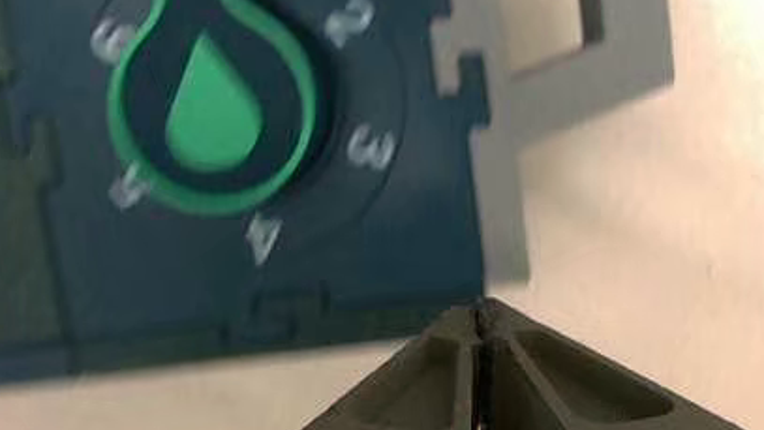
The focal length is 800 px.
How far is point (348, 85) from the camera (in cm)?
18.0
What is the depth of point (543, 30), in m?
0.254
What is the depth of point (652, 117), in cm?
26.9
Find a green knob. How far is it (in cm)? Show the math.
Position in the image: (211, 96)
Edge pixels: (109, 113), (267, 12)
Span in the image = sqrt((267 - 109)**2 + (113 - 12)**2) = 188 px
Real span ~ 3.8 cm
Depth = focal length * real span / span in the image = 800 * 3.8 / 188 = 16.2 cm
